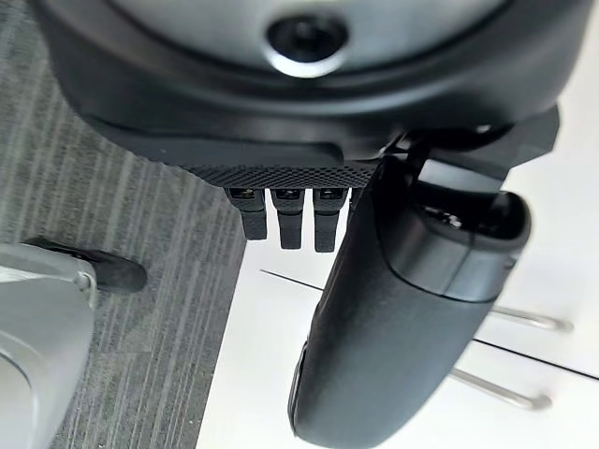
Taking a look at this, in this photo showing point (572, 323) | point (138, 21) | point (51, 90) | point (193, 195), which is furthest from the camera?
point (193, 195)

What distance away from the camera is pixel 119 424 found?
57.5cm

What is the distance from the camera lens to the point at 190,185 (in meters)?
0.607

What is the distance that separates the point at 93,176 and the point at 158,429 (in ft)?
1.814

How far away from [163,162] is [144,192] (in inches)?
22.51

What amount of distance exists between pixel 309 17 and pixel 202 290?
680mm

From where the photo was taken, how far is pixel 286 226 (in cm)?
18.0

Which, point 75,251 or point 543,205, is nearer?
point 543,205

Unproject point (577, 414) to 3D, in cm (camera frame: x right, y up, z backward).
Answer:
(17.7, -11.9, -18.5)

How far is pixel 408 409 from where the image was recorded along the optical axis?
3.05 inches

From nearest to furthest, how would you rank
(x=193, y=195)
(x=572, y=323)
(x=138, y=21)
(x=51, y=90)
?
1. (x=138, y=21)
2. (x=572, y=323)
3. (x=51, y=90)
4. (x=193, y=195)

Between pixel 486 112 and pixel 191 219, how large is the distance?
64.1 centimetres

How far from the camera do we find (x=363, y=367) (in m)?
0.071

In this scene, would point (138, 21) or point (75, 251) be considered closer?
point (138, 21)

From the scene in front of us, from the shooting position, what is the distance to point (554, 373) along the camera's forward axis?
198 millimetres

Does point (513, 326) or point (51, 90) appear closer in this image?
point (513, 326)

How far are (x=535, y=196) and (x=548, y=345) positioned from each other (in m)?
0.114

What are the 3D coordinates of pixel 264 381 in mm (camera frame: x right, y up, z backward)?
(-80, -239, -468)

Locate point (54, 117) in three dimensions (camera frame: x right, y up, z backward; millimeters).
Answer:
(-426, 197, -460)

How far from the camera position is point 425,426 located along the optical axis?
25.9 cm

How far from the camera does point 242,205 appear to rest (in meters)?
0.144

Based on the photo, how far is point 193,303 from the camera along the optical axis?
2.104 ft

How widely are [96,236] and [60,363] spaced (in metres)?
0.364
